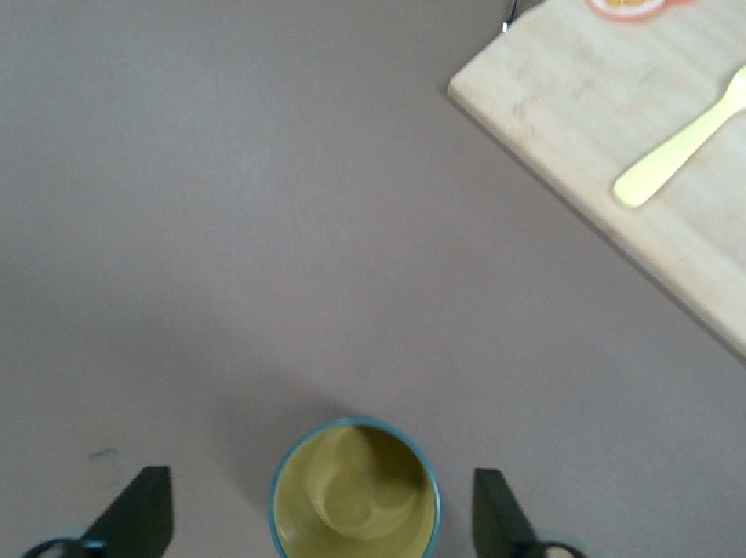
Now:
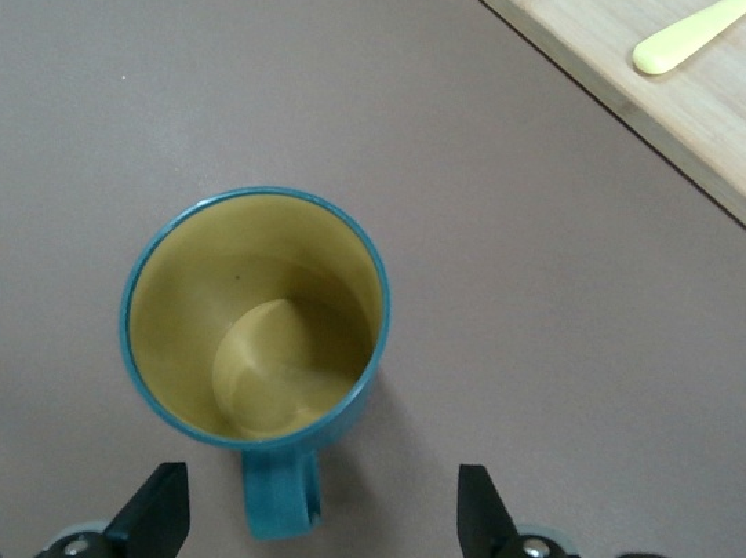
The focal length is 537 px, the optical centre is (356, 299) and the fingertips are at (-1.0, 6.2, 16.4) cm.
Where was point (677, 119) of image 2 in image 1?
[652, 243]
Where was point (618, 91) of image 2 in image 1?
[603, 220]
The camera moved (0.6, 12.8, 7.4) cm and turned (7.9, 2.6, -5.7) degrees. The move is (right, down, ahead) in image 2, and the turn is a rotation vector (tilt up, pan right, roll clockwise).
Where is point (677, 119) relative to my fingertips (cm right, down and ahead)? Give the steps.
In image 1: (652, 243)
Lens distortion: small
Corrected for the turn = (652, 243) rotated by (-7.9, -2.6, 5.7) degrees = (621, 345)
Disparity in y = 345 − 119 = 226 px
Pixels from centre = 345 − 299 = 46 px
Depth = (focal length × move down − pixels from centre × move ahead) / disparity = (537 × 12.8 − 46 × 7.4) / 226 = (6873.6 − 340.4) / 226 = 6533.2 / 226 = 28.9 cm
Right of the camera ≈ 17.5 cm
Down from the camera ≈ -9.8 cm
From the fingertips = (right, down, depth) − fingertips = (17.5, -9.8, 28.9) − (-1.0, 6.2, 16.4) = (18.5, -16.0, 12.5) cm
Is that point where the fingertips would close? no
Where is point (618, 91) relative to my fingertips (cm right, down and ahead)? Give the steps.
In image 1: (603, 220)
Lens distortion: small
Corrected for the turn = (603, 220) rotated by (-7.9, -2.6, 5.7) degrees = (575, 318)
Disparity in y = 318 − 91 = 227 px
Pixels from centre = 318 − 299 = 19 px
Depth = (focal length × move down − pixels from centre × move ahead) / disparity = (537 × 12.8 − 19 × 7.4) / 227 = (6873.6 − 140.6) / 227 = 6733 / 227 = 29.7 cm
Right of the camera ≈ 14.6 cm
Down from the camera ≈ -11.6 cm
From the fingertips = (right, down, depth) − fingertips = (14.6, -11.6, 29.7) − (-1.0, 6.2, 16.4) = (15.6, -17.8, 13.3) cm
Is that point where the fingertips would close? no
